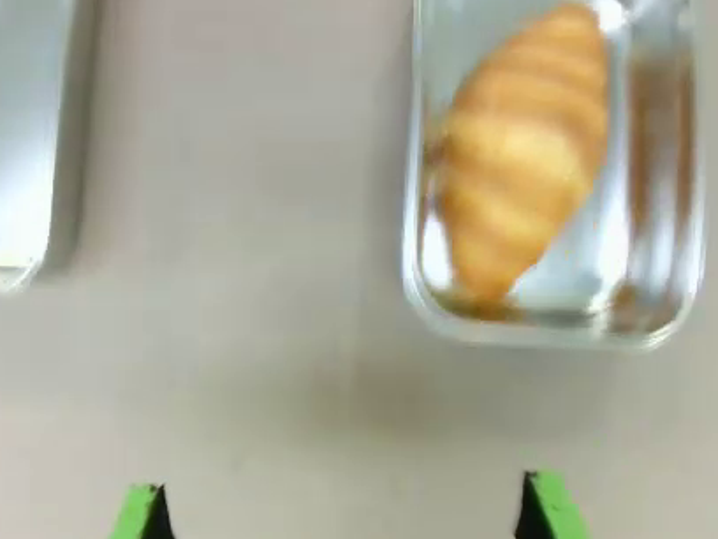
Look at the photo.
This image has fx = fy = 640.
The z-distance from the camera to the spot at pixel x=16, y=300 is 27.4 cm.
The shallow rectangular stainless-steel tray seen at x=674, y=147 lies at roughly 25.9 cm from the camera.
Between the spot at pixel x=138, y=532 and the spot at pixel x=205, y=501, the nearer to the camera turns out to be the spot at pixel x=138, y=532.
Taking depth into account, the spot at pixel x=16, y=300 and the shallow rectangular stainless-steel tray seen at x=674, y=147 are 31.3 cm apart.
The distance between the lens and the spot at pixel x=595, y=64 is 25.7 cm.
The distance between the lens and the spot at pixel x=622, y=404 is 29.6 cm.
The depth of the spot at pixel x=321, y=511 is 28.9 cm.
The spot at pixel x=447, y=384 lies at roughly 28.9 cm from the camera.
